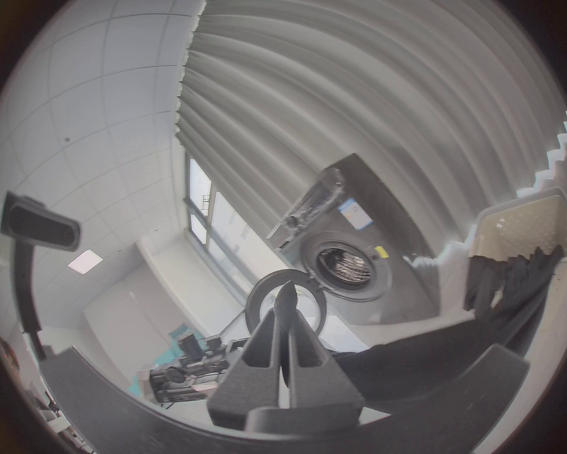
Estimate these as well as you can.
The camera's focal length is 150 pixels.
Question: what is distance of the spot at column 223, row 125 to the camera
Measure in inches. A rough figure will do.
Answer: Its depth is about 48 inches.

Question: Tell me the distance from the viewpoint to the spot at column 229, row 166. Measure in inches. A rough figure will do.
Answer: Somewhere near 53 inches.

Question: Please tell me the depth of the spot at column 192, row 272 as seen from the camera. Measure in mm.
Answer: That's 3551 millimetres.

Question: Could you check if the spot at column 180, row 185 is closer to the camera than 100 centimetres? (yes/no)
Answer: No

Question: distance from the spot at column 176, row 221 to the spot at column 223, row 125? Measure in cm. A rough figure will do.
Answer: It comes to 301 centimetres.

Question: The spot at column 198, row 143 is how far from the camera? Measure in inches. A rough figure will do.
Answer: The spot at column 198, row 143 sits about 59 inches away.

